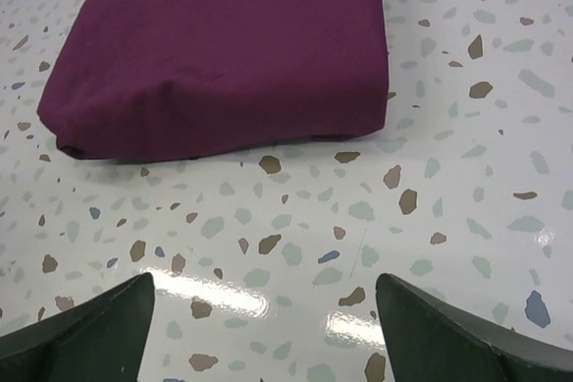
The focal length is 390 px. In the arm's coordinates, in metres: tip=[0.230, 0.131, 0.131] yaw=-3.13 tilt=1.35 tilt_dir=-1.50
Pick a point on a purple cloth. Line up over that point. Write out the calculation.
Purple cloth: pixel (163, 78)
Going straight down, the gripper lands at: (312, 343)
Offset right in the image ≈ -0.088 m
Offset up in the image ≈ 0.181 m
Image right, in the arm's axes = (cos(yaw), sin(yaw)) = (cos(-3.13), sin(-3.13)) = (-1.000, -0.012)
Image up, in the arm's axes = (-sin(yaw), cos(yaw)) = (0.012, -1.000)
Move = offset right × image right + offset up × image up = -0.088 × (-1.000, -0.012) + 0.181 × (0.012, -1.000) = (0.090, -0.180) m
Goal = tip + move = (0.230, 0.131) + (0.090, -0.180) = (0.320, -0.049) m
Distance to move = √(0.090² + (-0.180)²) = 0.201 m
Already lined up (within 0.02 m)? 0.201 ≥ 0.02, so no
